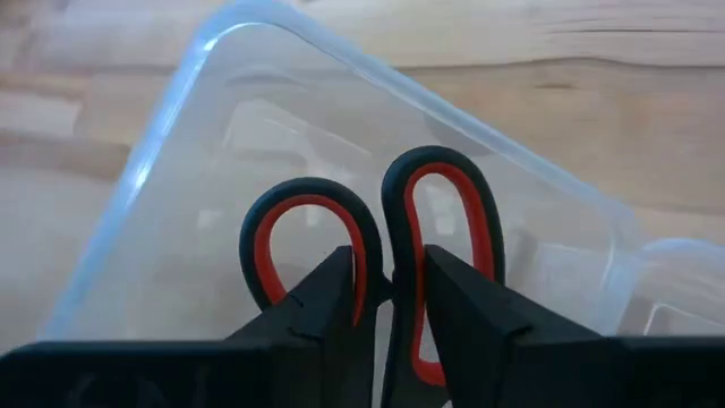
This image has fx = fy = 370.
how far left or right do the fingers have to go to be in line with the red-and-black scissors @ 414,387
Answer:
5 mm right
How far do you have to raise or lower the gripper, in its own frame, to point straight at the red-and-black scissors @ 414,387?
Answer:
35 mm down
